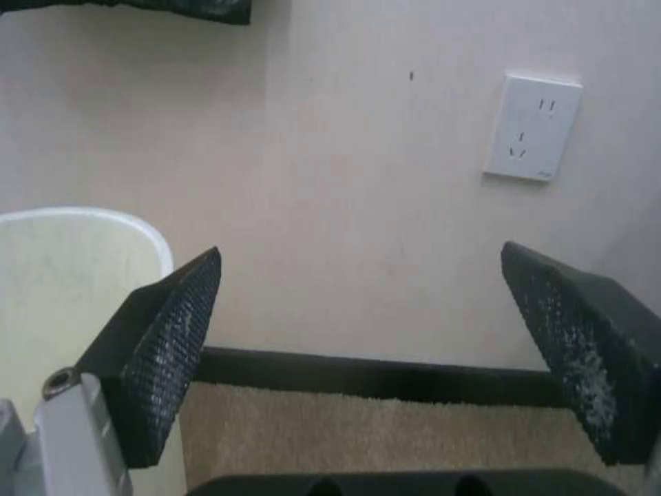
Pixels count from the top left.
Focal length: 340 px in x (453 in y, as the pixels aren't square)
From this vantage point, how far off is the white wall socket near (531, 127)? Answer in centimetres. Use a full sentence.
The distance between the lens and the white wall socket near (531, 127) is 39.5 centimetres.
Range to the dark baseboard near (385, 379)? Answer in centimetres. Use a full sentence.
Measured from the camera, the dark baseboard near (385, 379) is 55.0 centimetres away.
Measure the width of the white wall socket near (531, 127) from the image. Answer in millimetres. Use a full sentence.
To grasp the white wall socket near (531, 127), the gripper must open about 91 millimetres.
